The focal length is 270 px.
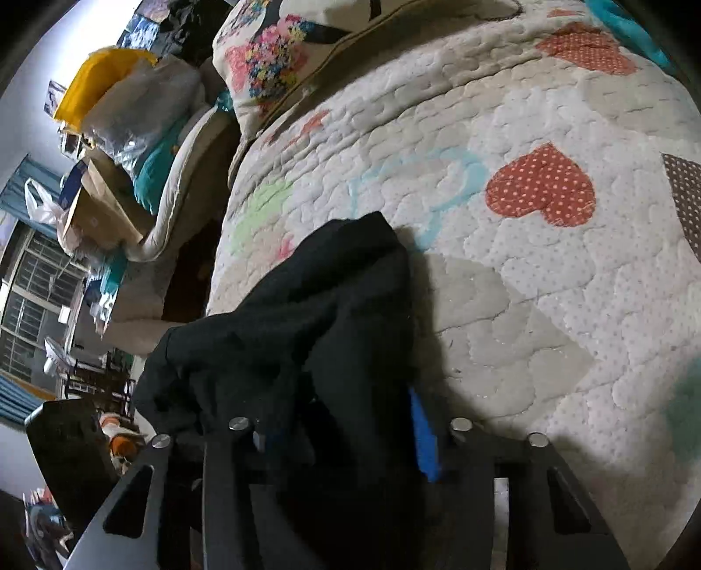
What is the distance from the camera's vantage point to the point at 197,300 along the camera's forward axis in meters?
1.151

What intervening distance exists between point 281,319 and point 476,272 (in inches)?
4.15

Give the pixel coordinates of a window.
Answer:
[31,298]

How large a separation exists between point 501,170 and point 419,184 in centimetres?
5.5

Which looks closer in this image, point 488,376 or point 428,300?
point 488,376

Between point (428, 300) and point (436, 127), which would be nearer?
point (428, 300)

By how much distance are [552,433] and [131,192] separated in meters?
0.985

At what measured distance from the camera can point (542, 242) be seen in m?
0.103

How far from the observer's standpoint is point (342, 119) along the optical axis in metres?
0.210

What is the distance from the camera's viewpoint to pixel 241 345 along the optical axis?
5.61 inches

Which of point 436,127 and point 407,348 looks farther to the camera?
point 436,127

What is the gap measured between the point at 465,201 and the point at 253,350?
0.479 ft

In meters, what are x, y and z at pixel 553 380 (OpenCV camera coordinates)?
(0.086, 0.033, 0.085)

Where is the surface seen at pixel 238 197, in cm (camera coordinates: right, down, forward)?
(-15.2, -14.7, 33.8)

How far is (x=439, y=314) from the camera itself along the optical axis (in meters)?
0.128

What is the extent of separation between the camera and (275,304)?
15.4 centimetres

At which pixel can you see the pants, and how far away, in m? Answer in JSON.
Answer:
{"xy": [316, 324], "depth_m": 0.136}

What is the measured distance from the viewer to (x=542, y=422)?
0.081 metres

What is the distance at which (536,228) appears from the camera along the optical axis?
0.107 metres

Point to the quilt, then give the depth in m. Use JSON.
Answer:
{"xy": [525, 262], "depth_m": 0.107}
